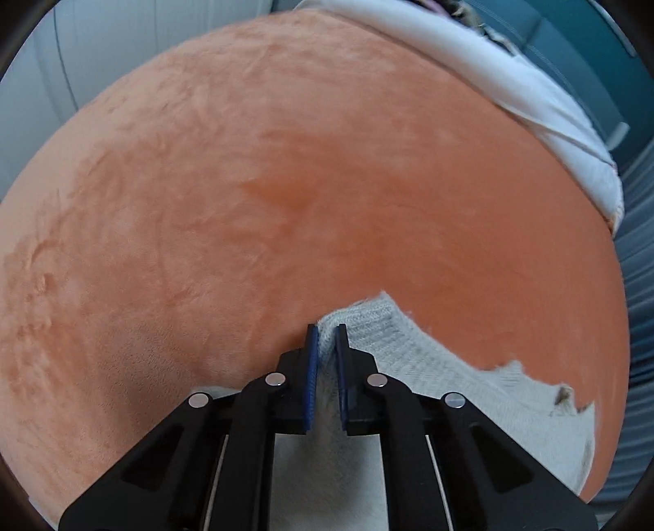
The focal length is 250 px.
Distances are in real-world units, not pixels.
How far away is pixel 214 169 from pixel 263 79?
0.456 feet

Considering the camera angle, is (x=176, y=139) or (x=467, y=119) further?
(x=467, y=119)

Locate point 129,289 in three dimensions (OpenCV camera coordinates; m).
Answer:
(-0.117, 0.013, 0.115)

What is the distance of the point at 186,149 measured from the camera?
0.159 m

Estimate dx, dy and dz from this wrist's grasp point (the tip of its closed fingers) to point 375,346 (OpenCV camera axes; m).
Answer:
(0.028, 0.012, 0.010)

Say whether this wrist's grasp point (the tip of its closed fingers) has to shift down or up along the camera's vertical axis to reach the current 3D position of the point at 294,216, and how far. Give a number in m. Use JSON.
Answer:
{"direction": "up", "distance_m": 0.068}

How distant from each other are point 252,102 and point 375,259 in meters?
0.181

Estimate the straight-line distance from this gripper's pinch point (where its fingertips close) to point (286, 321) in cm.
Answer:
2.4

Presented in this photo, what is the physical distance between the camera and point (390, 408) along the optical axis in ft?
0.211

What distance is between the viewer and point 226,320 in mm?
127

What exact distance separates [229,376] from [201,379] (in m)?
0.016

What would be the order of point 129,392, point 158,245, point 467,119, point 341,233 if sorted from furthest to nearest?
1. point 467,119
2. point 341,233
3. point 158,245
4. point 129,392

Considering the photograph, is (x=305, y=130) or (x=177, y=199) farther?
(x=305, y=130)

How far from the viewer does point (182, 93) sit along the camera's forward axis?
0.179m

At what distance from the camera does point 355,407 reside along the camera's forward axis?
0.233 feet

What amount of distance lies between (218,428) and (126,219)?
146 millimetres

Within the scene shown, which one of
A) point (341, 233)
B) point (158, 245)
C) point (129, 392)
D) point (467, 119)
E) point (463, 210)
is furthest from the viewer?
point (467, 119)

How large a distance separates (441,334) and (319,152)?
0.545 feet

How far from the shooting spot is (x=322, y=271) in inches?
6.04

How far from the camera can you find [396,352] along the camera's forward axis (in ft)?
0.468

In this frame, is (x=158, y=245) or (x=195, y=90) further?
(x=195, y=90)

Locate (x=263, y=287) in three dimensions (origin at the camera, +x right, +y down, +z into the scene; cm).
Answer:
(-3.7, 1.1, 14.0)

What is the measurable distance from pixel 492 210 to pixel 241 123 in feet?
0.855

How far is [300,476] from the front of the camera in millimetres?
96

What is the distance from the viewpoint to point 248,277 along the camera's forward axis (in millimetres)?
139

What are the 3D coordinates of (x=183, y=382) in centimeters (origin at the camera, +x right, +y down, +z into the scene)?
(-7.7, 6.1, 10.8)

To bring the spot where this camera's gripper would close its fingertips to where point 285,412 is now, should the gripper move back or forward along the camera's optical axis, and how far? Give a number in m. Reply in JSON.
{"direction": "back", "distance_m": 0.063}
